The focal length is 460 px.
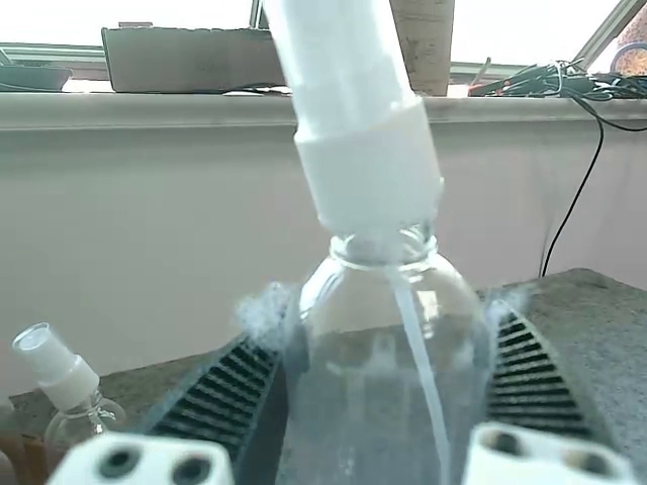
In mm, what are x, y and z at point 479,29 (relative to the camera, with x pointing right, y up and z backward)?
(228, 310, -670)

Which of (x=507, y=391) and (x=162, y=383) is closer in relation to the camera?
(x=507, y=391)

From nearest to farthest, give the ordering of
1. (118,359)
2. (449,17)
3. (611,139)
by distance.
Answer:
(118,359) < (449,17) < (611,139)

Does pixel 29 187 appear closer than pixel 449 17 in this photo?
Yes

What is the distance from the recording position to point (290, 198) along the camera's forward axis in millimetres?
491

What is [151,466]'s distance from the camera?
73mm

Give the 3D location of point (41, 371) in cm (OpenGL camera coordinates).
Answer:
(-13.6, -6.2, -22.1)

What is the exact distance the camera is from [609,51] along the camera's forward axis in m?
0.707

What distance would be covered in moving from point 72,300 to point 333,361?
40.1 cm

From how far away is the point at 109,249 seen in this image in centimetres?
42.9

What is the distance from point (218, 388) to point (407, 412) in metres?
0.042

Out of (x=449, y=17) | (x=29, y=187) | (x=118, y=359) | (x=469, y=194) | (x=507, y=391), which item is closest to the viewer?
(x=507, y=391)

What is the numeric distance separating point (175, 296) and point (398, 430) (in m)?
0.399

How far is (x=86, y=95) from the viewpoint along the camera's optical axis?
0.356m

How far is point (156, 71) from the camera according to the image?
0.379 m

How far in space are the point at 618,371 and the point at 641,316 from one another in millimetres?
152

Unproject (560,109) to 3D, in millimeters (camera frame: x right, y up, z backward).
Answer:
(312, 174, -603)

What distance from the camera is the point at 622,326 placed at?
515mm

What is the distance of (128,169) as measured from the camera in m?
0.418

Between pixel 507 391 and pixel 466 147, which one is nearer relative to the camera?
pixel 507 391

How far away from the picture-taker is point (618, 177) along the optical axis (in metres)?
0.704

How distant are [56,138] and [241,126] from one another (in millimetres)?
160

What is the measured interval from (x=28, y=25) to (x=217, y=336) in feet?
1.707
